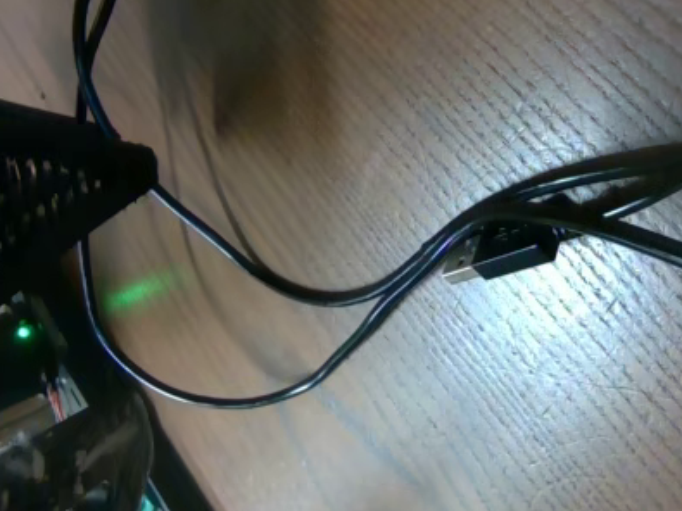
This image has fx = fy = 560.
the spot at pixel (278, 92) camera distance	20.2 cm
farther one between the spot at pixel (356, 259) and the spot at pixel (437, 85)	the spot at pixel (356, 259)
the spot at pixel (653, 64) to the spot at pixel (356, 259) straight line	11.5 cm
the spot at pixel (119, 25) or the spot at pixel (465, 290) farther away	the spot at pixel (119, 25)
